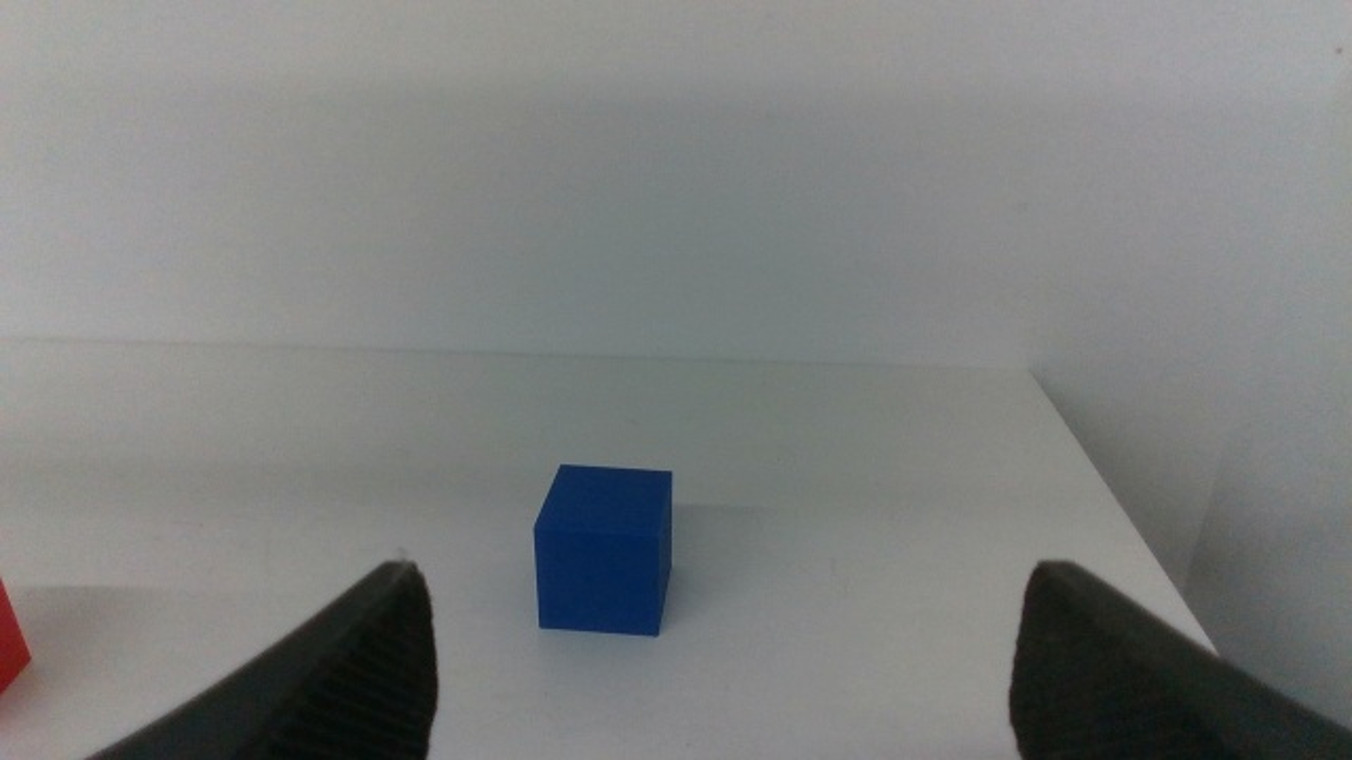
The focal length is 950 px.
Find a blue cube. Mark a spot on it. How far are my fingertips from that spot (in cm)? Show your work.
Where the fingertips would meet: pixel (720, 642), depth ~ 11.9 cm
Blue cube: pixel (603, 547), depth ~ 37.5 cm
Ahead = object depth - fingertip depth = 37.5 - 11.9 = 25.6 cm
Right of the fingertips ~ -3.0 cm
Down from the fingertips ~ 3.2 cm
Total distance = sqrt(ahead**2 + right**2 + down**2) = sqrt(25.6**2 + (-3.0)**2 + 3.2**2) = 26.0 cm
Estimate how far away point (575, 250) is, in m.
0.63
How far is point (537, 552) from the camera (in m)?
0.38
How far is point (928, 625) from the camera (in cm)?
40.6
